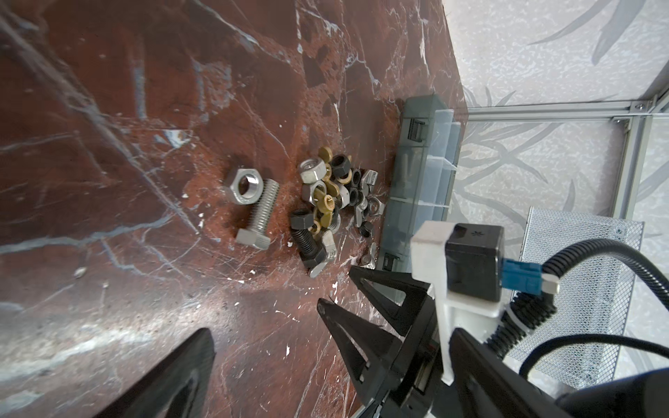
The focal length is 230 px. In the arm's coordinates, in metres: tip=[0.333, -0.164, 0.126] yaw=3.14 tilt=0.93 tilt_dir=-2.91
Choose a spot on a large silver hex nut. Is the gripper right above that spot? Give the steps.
Large silver hex nut: pixel (247, 176)
Spot straight below the gripper: (201, 258)
Offset right in the image ≈ 0.035 m
Offset up in the image ≈ 0.049 m
Image right, in the arm's axes = (cos(yaw), sin(yaw)) = (cos(3.14), sin(3.14)) = (-1.000, 0.002)
Image up, in the arm's axes = (-sin(yaw), cos(yaw)) = (-0.002, -1.000)
Move = offset right · image right + offset up · image up = 0.035 · (-1.000, 0.002) + 0.049 · (-0.002, -1.000) = (-0.035, -0.049) m
Target = tip + move = (0.333, -0.164) + (-0.035, -0.049) = (0.298, -0.213) m
Distance to move = √((-0.035)² + (-0.049)²) = 0.060 m
Lined up (within 0.02 m)? 0.060 ≥ 0.02, so no
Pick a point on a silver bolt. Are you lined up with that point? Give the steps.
Silver bolt: pixel (252, 237)
Spot straight below the gripper: (201, 258)
Offset right in the image ≈ 0.026 m
Offset up in the image ≈ 0.011 m
Image right, in the arm's axes = (cos(yaw), sin(yaw)) = (cos(3.14), sin(3.14)) = (-1.000, 0.002)
Image up, in the arm's axes = (-sin(yaw), cos(yaw)) = (-0.002, -1.000)
Move = offset right · image right + offset up · image up = 0.026 · (-1.000, 0.002) + 0.011 · (-0.002, -1.000) = (-0.026, -0.011) m
Target = tip + move = (0.333, -0.164) + (-0.026, -0.011) = (0.307, -0.175) m
Distance to move = √((-0.026)² + (-0.011)²) = 0.028 m
Lined up (within 0.02 m)? 0.028 ≥ 0.02, so no
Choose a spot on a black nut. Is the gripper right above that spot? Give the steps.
Black nut: pixel (303, 215)
Spot straight below the gripper: (201, 258)
Offset right in the image ≈ 0.081 m
Offset up in the image ≈ 0.012 m
Image right, in the arm's axes = (cos(yaw), sin(yaw)) = (cos(3.14), sin(3.14)) = (-1.000, 0.002)
Image up, in the arm's axes = (-sin(yaw), cos(yaw)) = (-0.002, -1.000)
Move = offset right · image right + offset up · image up = 0.081 · (-1.000, 0.002) + 0.012 · (-0.002, -1.000) = (-0.081, -0.012) m
Target = tip + move = (0.333, -0.164) + (-0.081, -0.012) = (0.252, -0.176) m
Distance to move = √((-0.081)² + (-0.012)²) = 0.082 m
Lined up (within 0.02 m)? 0.082 ≥ 0.02, so no
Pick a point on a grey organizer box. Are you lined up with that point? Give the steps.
Grey organizer box: pixel (423, 144)
Spot straight below the gripper: (201, 258)
Offset right in the image ≈ 0.295 m
Offset up in the image ≈ 0.063 m
Image right, in the arm's axes = (cos(yaw), sin(yaw)) = (cos(3.14), sin(3.14)) = (-1.000, 0.002)
Image up, in the arm's axes = (-sin(yaw), cos(yaw)) = (-0.002, -1.000)
Move = offset right · image right + offset up · image up = 0.295 · (-1.000, 0.002) + 0.063 · (-0.002, -1.000) = (-0.295, -0.062) m
Target = tip + move = (0.333, -0.164) + (-0.295, -0.062) = (0.038, -0.226) m
Distance to move = √((-0.295)² + (-0.062)²) = 0.301 m
Lined up (within 0.02 m)? 0.301 ≥ 0.02, so no
